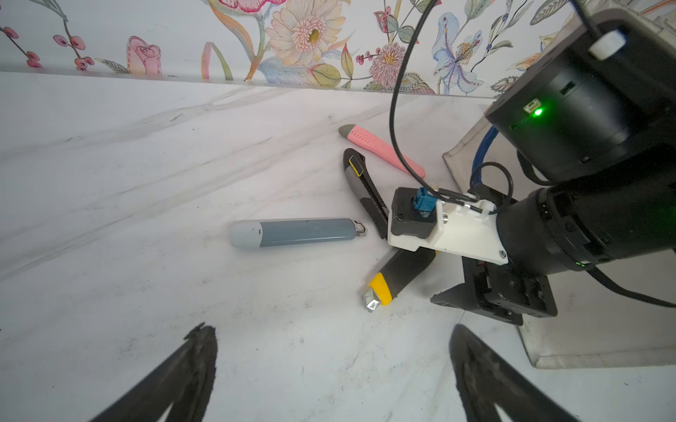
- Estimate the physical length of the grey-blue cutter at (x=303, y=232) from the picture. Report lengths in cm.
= 16.3
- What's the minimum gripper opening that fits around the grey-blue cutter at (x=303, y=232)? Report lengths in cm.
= 2.9
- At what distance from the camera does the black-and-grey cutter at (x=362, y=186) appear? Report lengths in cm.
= 32.9
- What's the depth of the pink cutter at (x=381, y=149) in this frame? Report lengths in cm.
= 38.9
